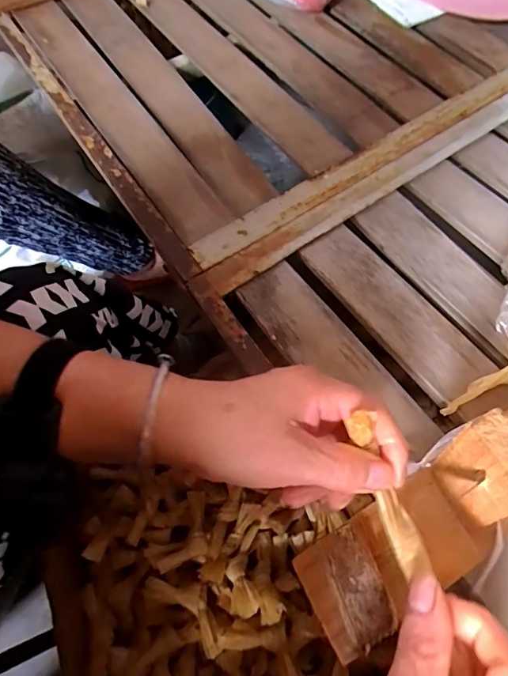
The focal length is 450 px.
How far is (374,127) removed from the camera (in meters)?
0.49

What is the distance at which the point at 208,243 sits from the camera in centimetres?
43.2

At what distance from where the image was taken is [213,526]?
47.1 centimetres

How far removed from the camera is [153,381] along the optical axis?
0.26 metres

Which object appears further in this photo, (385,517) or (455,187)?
(455,187)

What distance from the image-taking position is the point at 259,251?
42.6 centimetres

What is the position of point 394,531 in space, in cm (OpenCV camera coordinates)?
(7.6, 10.1, 25.1)

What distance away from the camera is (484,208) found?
16.49 inches

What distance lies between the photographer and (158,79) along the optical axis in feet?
1.69

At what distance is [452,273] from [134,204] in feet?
1.06

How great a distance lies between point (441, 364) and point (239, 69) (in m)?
0.46

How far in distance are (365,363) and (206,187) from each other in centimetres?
25.5

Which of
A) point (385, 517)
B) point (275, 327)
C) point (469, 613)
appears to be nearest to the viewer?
point (469, 613)

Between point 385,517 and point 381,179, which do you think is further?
point 381,179

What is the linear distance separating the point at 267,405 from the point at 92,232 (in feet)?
1.64

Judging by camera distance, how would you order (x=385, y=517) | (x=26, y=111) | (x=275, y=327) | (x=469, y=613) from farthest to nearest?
(x=26, y=111), (x=275, y=327), (x=385, y=517), (x=469, y=613)

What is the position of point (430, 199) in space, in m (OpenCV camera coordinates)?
(0.185, -0.146, 0.438)

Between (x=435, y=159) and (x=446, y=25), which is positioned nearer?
(x=435, y=159)

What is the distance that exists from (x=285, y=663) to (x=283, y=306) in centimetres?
30.4

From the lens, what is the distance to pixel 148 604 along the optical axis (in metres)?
0.45

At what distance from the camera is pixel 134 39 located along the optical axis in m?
0.55

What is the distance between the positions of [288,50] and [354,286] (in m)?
0.39

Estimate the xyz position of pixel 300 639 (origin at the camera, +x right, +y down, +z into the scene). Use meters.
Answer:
(0.043, 0.257, 0.429)
